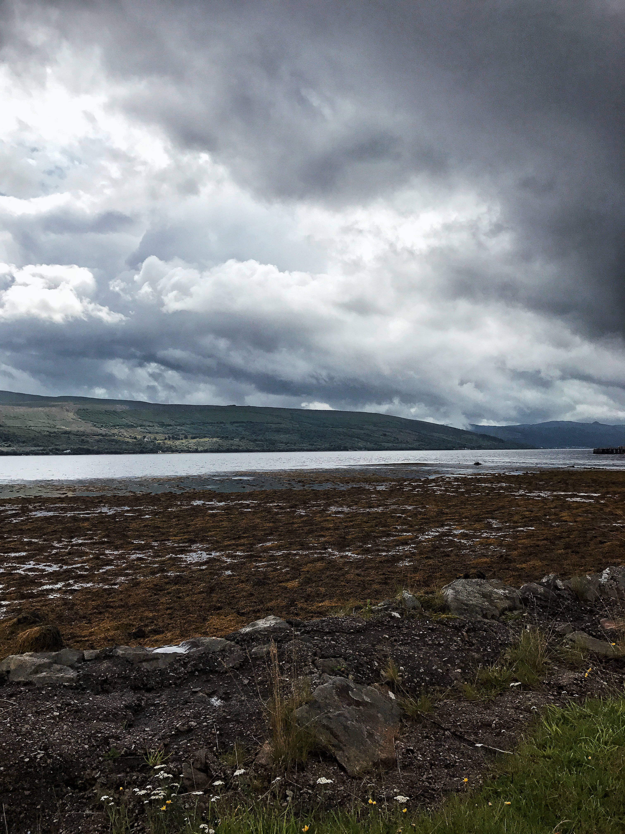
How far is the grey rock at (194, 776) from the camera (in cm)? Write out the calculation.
Opposite edges: (189, 763), (189, 791)
Real span ~ 27.0 cm
Span in the image = 791 - 763 = 28 px
Focal length ~ 470 px
Depth = focal length * real span / span in the image = 470 * 27.0 / 28 = 453.2 cm
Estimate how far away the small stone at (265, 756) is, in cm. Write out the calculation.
Opposite edges: (267, 740), (267, 769)
Real span ~ 28.8 cm
Span in the image = 769 - 740 = 29 px
Depth = focal length * real span / span in the image = 470 * 28.8 / 29 = 466.8 cm
